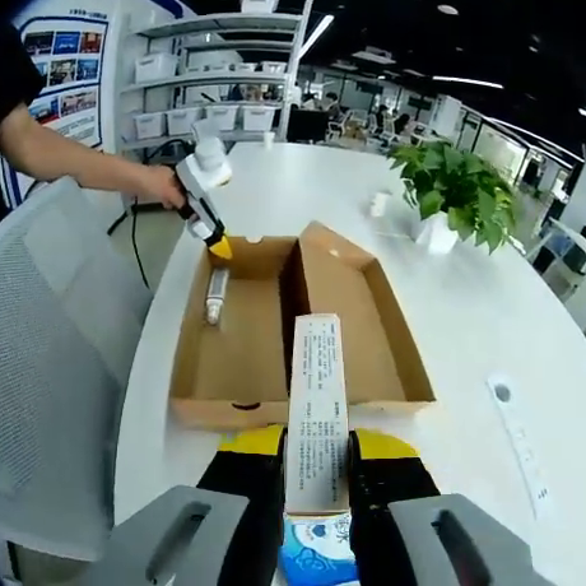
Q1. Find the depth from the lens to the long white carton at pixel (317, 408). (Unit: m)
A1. around 0.117 meters

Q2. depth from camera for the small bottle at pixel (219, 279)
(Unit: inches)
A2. around 16.8 inches

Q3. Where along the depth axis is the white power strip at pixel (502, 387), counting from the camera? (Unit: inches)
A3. around 15.4 inches

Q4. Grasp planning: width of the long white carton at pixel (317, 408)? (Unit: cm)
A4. around 2.6 centimeters

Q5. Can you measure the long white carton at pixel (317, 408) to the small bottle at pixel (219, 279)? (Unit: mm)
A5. around 360 millimeters

